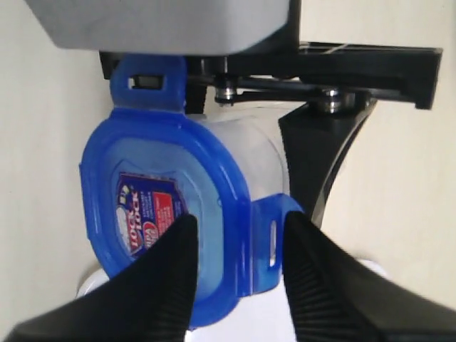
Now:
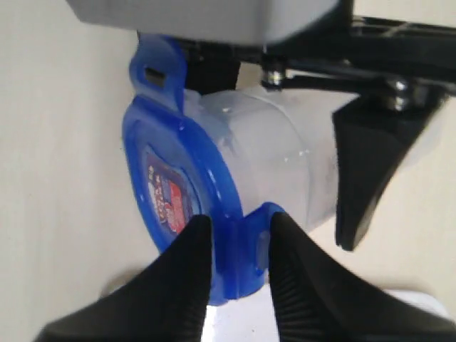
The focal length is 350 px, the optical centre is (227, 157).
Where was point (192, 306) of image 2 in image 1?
on the gripper
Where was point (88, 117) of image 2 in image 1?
[62, 115]
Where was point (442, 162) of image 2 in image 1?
[371, 144]
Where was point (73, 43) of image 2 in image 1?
[45, 50]
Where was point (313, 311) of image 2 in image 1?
on the gripper
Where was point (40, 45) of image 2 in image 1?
[15, 51]
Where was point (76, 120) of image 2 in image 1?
[50, 118]
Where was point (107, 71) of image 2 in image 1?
[78, 74]
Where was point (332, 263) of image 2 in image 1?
on the gripper
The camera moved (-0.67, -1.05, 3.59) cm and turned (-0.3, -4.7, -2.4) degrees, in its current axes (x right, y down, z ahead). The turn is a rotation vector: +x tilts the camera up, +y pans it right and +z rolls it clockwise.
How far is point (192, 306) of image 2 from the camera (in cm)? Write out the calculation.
Same point in image 1: it moves with the camera, so can't triangulate
Depth ≈ 7.5 cm
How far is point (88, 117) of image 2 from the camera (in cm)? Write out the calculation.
Same point in image 1: (62, 115)
Lens distortion: small
Without the rotation = (62, 115) rotated by (0.3, 4.7, 2.4) degrees = (98, 109)
Shift in x = 98 − 88 = 10 px
Pixels from centre = 98 − 227 = -129 px
Depth = (focal length × move right − pixels from centre × move ahead) ÷ shift = (350 × (-0.67) − (-129) × 3.59) ÷ 10 = (-234.5 − (-463.11)) ÷ 10 = 228.61 ÷ 10 = 22.9 cm
